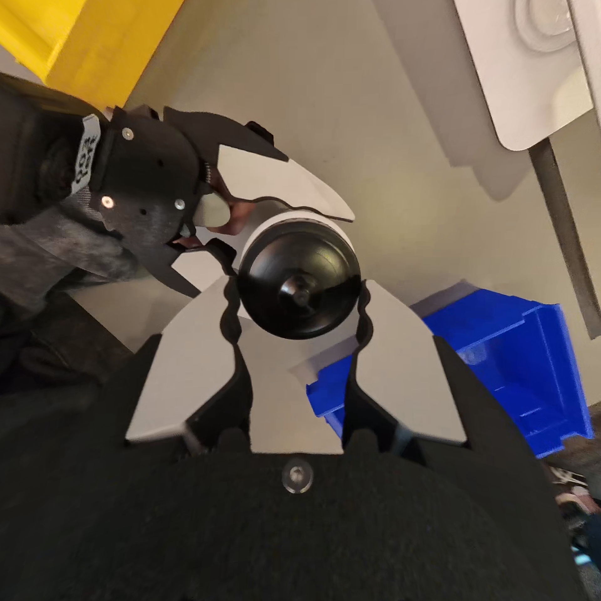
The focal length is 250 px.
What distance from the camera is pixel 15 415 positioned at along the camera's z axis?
32.3 cm

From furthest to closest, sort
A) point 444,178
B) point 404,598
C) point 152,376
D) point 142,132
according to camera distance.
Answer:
point 444,178 → point 142,132 → point 152,376 → point 404,598

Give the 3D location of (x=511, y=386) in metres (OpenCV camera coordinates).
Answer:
(0.338, 0.137, 0.403)

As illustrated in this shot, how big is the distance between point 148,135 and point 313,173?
198mm

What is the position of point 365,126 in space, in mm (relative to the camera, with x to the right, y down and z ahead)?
(73, -195, 283)

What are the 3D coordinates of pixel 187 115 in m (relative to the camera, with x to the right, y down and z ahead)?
(-0.062, -0.102, 0.139)

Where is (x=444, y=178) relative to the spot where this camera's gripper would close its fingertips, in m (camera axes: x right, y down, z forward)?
(0.174, -0.136, 0.161)

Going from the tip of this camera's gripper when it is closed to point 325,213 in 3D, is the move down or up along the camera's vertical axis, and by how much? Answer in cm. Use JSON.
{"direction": "up", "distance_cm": 4.5}

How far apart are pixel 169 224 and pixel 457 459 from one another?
0.570ft

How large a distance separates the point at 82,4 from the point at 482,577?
32.4cm

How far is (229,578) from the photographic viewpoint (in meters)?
0.04

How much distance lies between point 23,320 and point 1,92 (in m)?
0.44

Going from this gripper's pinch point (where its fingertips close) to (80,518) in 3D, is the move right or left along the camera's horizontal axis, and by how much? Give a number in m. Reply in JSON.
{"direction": "left", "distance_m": 0.040}

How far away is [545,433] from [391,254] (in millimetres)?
317

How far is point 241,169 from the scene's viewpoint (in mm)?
149

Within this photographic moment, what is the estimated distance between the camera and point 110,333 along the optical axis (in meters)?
0.41

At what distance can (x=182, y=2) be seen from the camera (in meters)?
0.24

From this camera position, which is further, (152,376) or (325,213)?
(325,213)

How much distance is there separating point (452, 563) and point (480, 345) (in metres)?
0.43

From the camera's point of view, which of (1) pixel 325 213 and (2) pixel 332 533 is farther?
(1) pixel 325 213

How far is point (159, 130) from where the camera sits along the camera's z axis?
13.8 cm

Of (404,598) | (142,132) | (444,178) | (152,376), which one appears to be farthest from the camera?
(444,178)

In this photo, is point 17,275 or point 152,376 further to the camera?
point 17,275

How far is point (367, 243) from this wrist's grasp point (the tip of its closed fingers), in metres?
0.22

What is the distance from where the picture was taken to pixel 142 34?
227 mm

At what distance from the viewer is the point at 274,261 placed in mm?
123

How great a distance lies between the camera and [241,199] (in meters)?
0.16
